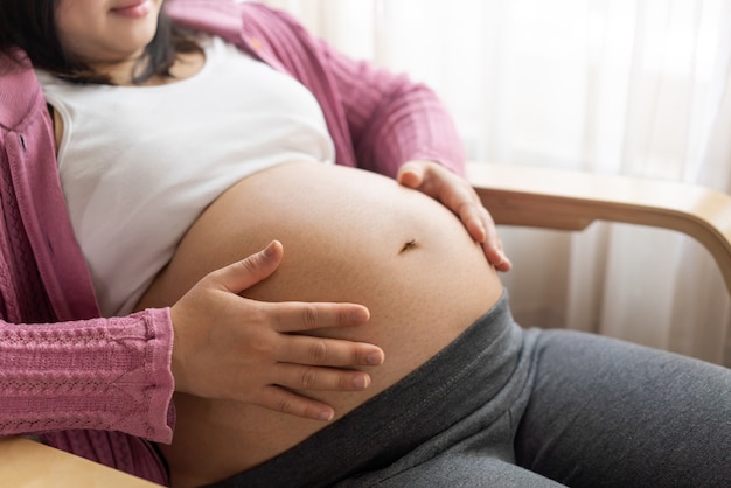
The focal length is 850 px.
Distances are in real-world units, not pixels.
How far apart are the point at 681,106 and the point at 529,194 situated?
0.36m

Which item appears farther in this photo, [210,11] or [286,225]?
[210,11]

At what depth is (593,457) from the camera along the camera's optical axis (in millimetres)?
1069

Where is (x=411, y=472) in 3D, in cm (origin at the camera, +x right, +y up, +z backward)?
(5, -27, -100)

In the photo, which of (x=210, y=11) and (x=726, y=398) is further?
(x=210, y=11)

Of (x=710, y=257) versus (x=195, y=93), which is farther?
(x=710, y=257)

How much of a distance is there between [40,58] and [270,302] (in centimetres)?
49

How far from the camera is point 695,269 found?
5.06ft

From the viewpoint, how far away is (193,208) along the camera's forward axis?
1.15 m

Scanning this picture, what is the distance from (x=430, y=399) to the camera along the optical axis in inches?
40.9

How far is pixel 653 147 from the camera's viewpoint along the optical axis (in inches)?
59.4

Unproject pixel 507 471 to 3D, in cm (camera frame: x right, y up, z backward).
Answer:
(17, -27, -100)

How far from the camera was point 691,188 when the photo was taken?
1323 mm

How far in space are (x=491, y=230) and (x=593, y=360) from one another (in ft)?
0.76

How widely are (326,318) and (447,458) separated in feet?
0.75

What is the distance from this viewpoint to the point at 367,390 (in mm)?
1022

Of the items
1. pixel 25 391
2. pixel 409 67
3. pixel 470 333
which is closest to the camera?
pixel 25 391

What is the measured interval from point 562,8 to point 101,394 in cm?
104

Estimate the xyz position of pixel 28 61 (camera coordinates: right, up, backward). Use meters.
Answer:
(-0.45, 0.24, -1.13)

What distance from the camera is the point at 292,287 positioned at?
3.41ft

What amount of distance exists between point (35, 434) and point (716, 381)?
0.85 m

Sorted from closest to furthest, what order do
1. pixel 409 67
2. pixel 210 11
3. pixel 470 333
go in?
pixel 470 333, pixel 210 11, pixel 409 67

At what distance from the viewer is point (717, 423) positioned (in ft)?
3.40
